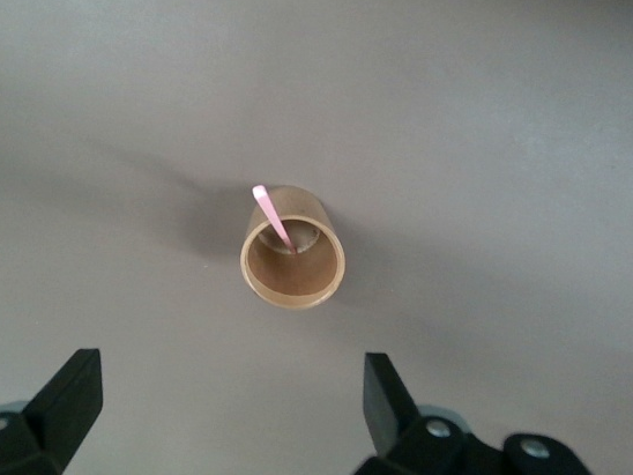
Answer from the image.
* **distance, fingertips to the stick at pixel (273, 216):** 16.2cm
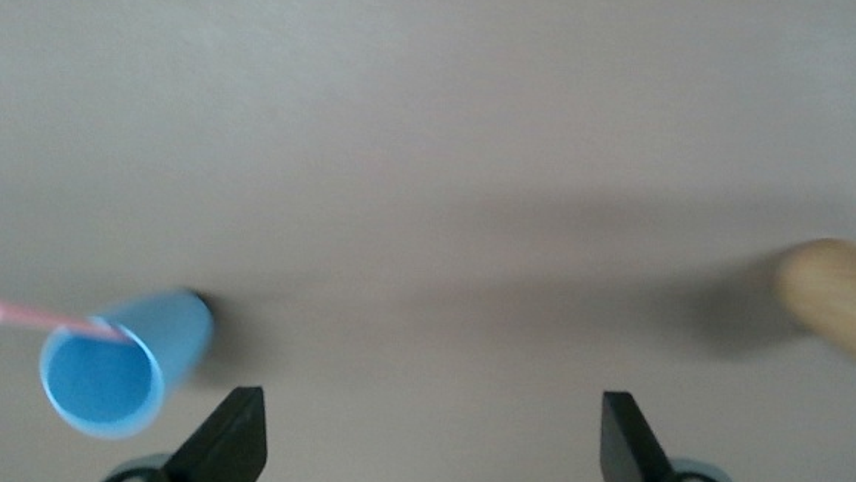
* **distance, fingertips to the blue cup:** 37.6cm
